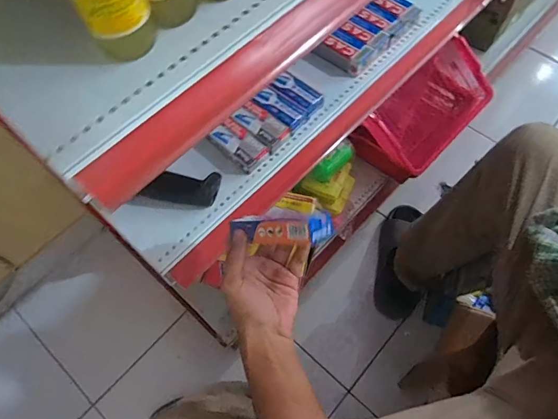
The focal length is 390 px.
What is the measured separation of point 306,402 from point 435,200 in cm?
86.6

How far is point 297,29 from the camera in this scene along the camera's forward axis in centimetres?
39.5

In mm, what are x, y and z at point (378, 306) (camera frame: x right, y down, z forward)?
(252, 246, 990)

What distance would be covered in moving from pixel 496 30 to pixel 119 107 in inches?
46.34

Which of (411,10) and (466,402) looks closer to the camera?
(466,402)

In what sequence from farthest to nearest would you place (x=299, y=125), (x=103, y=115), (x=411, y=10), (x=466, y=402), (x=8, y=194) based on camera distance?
1. (x=8, y=194)
2. (x=411, y=10)
3. (x=299, y=125)
4. (x=466, y=402)
5. (x=103, y=115)

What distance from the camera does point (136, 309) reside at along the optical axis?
1004mm

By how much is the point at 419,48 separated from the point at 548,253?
0.459 metres

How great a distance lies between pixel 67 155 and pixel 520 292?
0.521 meters

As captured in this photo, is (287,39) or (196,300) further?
(196,300)

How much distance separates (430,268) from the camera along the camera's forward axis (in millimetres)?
802

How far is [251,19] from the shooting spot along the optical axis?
36.9 centimetres

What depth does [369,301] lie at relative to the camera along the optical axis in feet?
3.257

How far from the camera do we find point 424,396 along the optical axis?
2.600 ft

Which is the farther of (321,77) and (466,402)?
(321,77)

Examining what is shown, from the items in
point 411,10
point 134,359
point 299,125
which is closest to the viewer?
point 299,125

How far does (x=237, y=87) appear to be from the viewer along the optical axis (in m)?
0.369

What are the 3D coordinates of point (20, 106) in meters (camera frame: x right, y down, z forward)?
(-0.201, -0.079, 0.308)

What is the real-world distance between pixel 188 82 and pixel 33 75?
0.404ft

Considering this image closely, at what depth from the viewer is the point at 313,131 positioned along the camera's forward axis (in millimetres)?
615

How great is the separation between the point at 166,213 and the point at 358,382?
64.1cm

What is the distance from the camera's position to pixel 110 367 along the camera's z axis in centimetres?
93.1

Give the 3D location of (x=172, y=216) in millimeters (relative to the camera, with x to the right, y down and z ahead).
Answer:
(-147, 11, 542)
